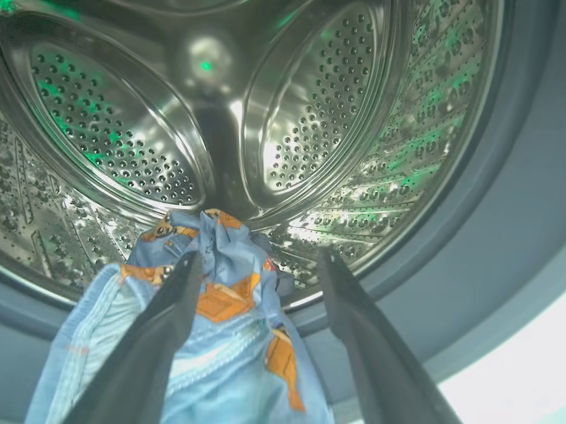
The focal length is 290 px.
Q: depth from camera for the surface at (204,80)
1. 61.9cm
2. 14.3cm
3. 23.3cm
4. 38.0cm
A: 4.
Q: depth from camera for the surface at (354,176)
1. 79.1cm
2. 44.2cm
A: 2.
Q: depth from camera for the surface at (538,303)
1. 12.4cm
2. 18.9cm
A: 1.
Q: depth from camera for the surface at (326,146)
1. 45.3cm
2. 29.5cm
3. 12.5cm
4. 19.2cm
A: 1.
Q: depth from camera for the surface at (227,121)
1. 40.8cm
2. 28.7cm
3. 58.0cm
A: 1.
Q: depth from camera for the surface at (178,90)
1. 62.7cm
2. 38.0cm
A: 2.
